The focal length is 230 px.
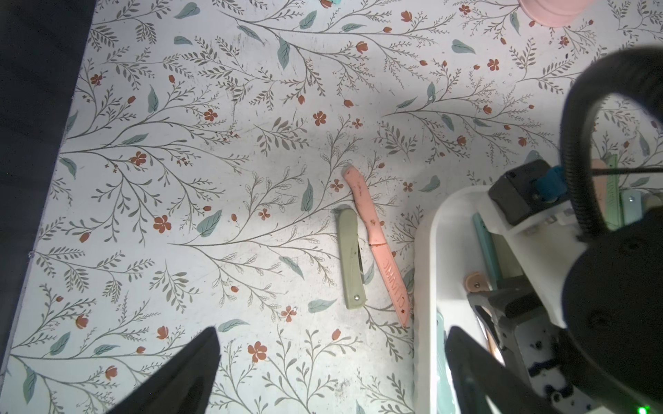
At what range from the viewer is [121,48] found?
0.915 feet

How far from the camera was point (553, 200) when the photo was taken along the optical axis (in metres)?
0.14

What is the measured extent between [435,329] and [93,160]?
385mm

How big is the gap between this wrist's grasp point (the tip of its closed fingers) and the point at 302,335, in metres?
0.17

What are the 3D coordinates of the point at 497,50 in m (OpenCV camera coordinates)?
(0.219, -0.193, 0.305)

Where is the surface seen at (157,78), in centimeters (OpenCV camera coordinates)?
(-20.7, -14.3, 27.6)

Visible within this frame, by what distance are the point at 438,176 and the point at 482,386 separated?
0.24m

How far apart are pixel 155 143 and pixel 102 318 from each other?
181 mm

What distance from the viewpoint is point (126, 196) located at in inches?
10.07

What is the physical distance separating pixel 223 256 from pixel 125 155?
157 mm

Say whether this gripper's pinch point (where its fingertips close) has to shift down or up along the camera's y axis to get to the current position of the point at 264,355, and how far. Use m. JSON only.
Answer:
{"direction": "down", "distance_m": 0.095}

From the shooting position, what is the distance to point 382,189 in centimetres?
27.2

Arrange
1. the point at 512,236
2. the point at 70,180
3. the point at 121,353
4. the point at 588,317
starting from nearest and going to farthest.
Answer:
1. the point at 588,317
2. the point at 512,236
3. the point at 121,353
4. the point at 70,180

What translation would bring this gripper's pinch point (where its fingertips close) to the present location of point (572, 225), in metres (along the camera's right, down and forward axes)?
(0.144, -0.040, 0.043)

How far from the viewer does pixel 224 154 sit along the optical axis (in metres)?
0.27

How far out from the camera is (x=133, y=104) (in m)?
0.27

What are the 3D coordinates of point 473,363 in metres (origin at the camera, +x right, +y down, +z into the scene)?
(0.048, 0.049, 0.077)

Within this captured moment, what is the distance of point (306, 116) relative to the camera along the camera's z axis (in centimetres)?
27.9

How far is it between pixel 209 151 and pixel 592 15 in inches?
21.22

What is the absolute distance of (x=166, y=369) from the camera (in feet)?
0.23

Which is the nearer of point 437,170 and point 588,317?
point 588,317

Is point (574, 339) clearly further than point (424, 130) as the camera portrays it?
No

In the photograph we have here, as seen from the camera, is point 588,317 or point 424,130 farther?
point 424,130

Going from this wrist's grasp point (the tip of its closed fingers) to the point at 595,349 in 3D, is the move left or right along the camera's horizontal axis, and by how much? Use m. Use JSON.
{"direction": "right", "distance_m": 0.090}

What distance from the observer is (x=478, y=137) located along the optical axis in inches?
11.28

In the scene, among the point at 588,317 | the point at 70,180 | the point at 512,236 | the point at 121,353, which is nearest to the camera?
the point at 588,317

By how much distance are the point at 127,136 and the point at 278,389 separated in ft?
1.01
